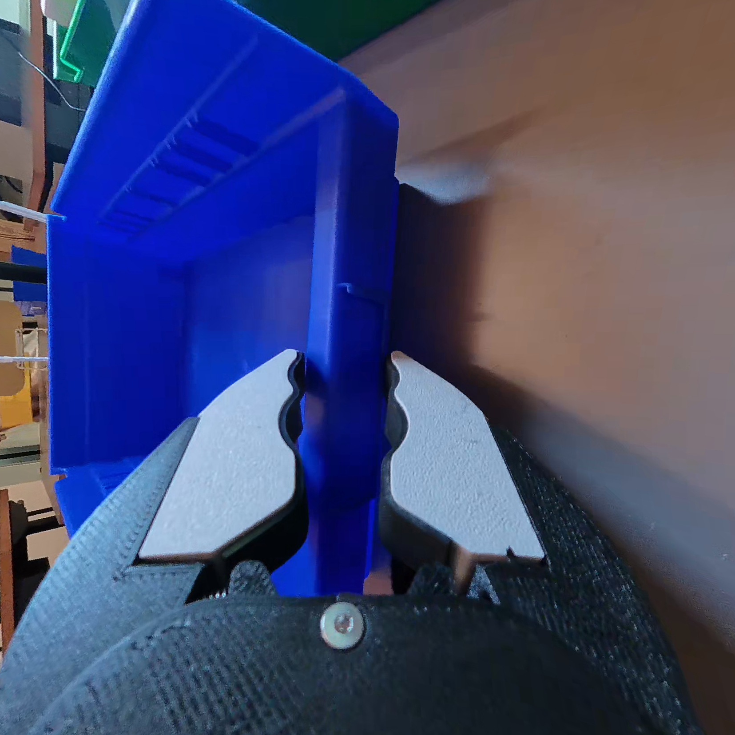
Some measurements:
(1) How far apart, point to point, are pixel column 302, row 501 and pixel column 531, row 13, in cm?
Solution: It comes to 17.0 centimetres.
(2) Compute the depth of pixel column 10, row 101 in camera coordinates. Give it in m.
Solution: Roughly 1.668 metres from the viewpoint.
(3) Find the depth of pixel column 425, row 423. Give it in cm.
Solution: Around 9.3 centimetres.
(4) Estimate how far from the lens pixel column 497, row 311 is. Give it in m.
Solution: Depth: 0.134 metres.
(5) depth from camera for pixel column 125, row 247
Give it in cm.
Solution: About 30.2 centimetres.
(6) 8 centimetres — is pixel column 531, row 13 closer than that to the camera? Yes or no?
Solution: no
